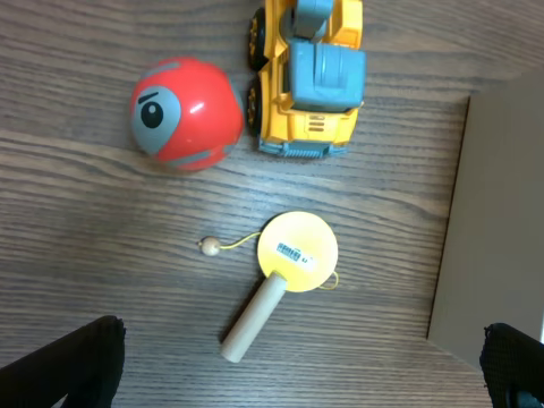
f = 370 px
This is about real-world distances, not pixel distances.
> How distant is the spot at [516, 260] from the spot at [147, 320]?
They're about 22.0 cm apart.
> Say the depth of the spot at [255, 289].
24.0 cm or so.
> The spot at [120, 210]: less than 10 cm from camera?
no
